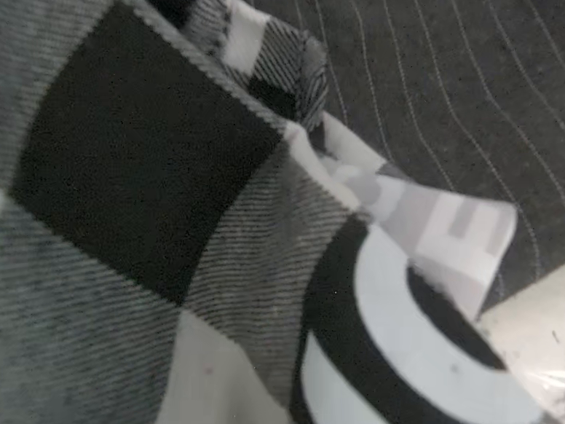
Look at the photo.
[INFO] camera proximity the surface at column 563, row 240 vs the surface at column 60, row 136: surface at column 60, row 136
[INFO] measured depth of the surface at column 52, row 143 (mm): 75
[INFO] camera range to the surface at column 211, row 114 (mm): 82
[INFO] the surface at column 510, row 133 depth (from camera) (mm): 133
